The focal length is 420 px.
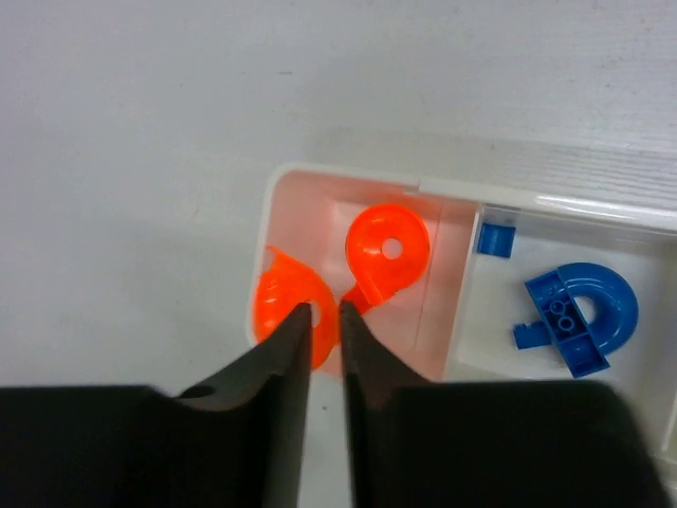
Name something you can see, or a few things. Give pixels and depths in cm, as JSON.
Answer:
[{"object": "orange rounded lego", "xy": [277, 307], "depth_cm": 17.9}, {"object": "white tray", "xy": [444, 189], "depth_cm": 17.0}]

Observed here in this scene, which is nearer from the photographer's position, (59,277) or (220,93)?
(220,93)

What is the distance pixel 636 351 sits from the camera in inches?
7.58

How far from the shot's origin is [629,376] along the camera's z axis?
0.195 m

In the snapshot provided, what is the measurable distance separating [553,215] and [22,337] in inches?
17.81

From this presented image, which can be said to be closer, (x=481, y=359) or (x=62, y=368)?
(x=481, y=359)

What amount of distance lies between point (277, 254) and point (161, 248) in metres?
0.148

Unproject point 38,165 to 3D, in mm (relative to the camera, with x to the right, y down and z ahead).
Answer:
(-272, -82, 371)

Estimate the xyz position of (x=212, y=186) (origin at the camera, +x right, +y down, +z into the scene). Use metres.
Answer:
(-0.091, -0.050, 0.294)

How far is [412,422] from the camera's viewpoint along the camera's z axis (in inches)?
1.26

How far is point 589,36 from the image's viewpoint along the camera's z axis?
201mm

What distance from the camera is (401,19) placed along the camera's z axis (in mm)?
238

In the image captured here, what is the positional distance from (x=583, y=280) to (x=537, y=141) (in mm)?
75

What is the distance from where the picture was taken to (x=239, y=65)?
282 millimetres

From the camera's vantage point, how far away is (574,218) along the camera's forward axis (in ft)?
0.521

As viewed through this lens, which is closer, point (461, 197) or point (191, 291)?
point (461, 197)

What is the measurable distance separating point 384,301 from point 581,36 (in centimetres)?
16.5

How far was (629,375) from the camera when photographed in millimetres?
195
